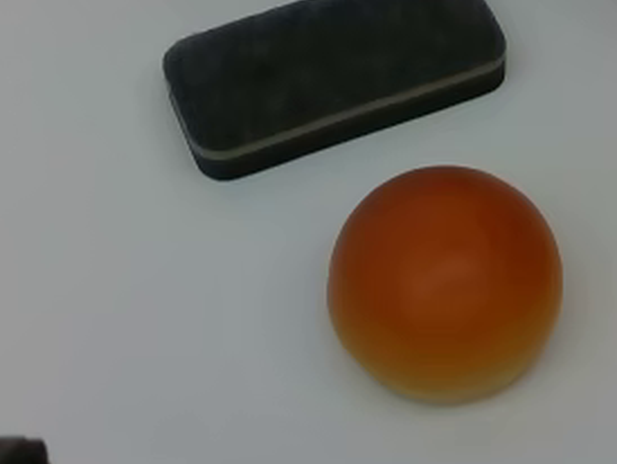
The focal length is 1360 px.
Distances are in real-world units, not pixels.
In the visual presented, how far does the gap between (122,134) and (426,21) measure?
10.1 cm

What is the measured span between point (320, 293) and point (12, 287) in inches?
3.42

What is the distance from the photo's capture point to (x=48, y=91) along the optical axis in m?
0.441

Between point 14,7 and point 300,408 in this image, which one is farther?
point 14,7

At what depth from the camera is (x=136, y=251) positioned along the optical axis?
15.87 inches

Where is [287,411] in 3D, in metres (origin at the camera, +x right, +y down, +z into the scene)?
(-0.005, 0.047, 0.370)

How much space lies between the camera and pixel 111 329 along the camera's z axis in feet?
1.273

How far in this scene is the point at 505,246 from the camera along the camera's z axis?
0.342 m

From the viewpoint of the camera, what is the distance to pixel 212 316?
38.9 centimetres

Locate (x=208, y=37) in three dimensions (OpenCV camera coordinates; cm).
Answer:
(-3.1, -6.1, 42.7)

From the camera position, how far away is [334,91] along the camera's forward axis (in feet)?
1.351

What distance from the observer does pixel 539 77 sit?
0.434 metres

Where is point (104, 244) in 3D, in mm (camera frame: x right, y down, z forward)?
(-59, 3, 405)

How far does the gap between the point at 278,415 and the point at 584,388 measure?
0.271ft

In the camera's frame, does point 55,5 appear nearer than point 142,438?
No

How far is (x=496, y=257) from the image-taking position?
34.0 centimetres

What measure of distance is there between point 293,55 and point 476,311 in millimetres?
122

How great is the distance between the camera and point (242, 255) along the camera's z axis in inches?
15.74

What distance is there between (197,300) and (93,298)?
0.029 m

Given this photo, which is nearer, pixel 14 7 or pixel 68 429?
pixel 68 429

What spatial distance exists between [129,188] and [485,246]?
125mm
